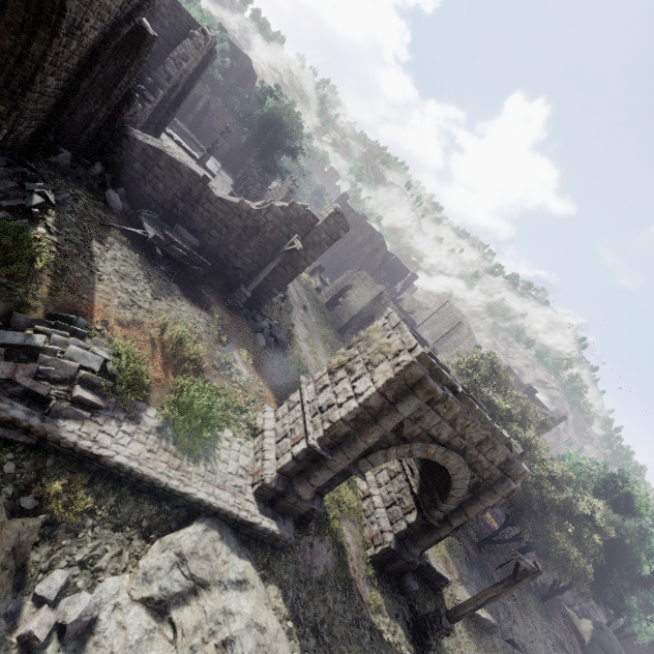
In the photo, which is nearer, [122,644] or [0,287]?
[122,644]

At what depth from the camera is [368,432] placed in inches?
347

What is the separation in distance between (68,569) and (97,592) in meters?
0.66

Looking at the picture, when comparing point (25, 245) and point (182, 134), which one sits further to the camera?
point (182, 134)

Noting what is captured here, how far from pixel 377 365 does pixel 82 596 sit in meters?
7.41

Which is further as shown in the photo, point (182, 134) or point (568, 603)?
point (568, 603)

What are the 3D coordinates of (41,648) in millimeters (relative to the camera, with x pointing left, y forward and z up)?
(4322, 5002, -4880)

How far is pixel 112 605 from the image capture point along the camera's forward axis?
19.0 ft

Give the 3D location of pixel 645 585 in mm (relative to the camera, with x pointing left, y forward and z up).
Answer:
(-23256, 24151, -18857)

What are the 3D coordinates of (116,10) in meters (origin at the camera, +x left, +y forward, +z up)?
(5.37, 8.47, 8.07)

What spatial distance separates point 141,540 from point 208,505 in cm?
145

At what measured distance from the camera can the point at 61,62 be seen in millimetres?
8065

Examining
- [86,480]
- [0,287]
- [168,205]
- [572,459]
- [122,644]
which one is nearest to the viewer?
[122,644]

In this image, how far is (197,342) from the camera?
38.1 feet

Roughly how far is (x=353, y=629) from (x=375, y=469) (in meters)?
7.83

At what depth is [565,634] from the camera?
96.2ft

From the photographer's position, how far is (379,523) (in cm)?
1218

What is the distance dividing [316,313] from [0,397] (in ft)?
84.6

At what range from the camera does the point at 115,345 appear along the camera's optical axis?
817 centimetres

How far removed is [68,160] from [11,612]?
13.2 m

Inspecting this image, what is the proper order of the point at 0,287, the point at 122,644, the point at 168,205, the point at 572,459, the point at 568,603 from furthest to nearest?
the point at 568,603, the point at 572,459, the point at 168,205, the point at 0,287, the point at 122,644

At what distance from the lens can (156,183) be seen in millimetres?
14422

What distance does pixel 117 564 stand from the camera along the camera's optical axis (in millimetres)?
6285
